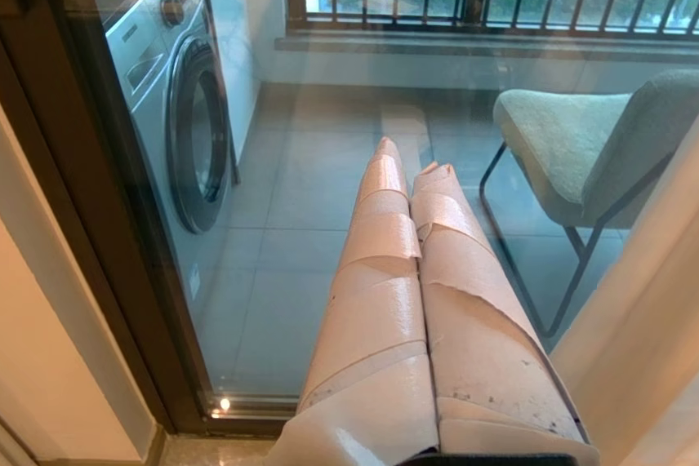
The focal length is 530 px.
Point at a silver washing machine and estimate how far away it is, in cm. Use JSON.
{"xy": [160, 39], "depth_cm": 59.4}
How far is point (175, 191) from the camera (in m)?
0.743
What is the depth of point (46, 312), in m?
0.710
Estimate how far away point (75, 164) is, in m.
0.644
